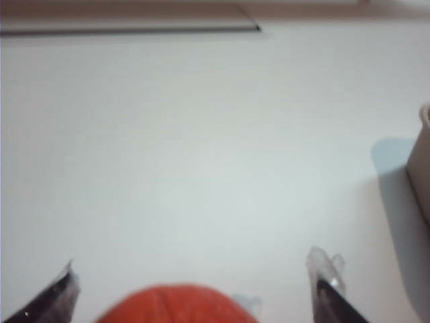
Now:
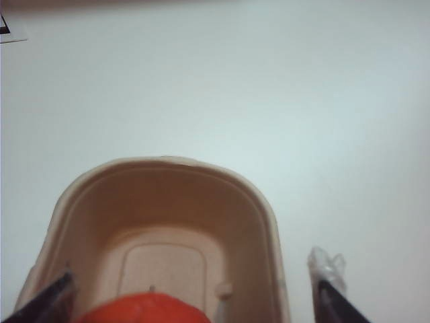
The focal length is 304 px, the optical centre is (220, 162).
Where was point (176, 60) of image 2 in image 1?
[383, 59]
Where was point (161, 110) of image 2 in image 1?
[392, 91]
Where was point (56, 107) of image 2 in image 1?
[320, 80]
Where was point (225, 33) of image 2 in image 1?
[409, 44]
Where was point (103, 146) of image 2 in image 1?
[365, 108]
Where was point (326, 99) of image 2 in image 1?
out of view
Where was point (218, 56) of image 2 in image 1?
[413, 60]
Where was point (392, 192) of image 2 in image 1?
out of view
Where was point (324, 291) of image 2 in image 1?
on the gripper
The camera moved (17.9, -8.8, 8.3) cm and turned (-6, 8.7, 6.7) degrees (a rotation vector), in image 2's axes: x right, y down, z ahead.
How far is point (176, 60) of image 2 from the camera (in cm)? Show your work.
In image 1: (383, 59)
Lens distortion: small
Without the rotation = (383, 59) rotated by (6, -8.7, -6.7) degrees = (319, 14)
Parallax in x = 319 - 176 = 143 px
Pixels from centre = 319 - 220 = 99 px
Depth = (focal length · move right - pixels from centre · move ahead) / parallax = (304 · 17.9 - 99 · 8.3) / 143 = (5441.6 - 821.7) / 143 = 4619.9 / 143 = 32.3 cm
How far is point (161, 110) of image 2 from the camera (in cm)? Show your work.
In image 1: (392, 91)
Lens distortion: small
Without the rotation = (392, 91) rotated by (6, -8.7, -6.7) degrees = (329, 46)
Parallax in x = 329 - 161 = 168 px
Pixels from centre = 329 - 220 = 109 px
Depth = (focal length · move right - pixels from centre · move ahead) / parallax = (304 · 17.9 - 109 · 8.3) / 168 = (5441.6 - 904.7) / 168 = 4536.9 / 168 = 27.0 cm
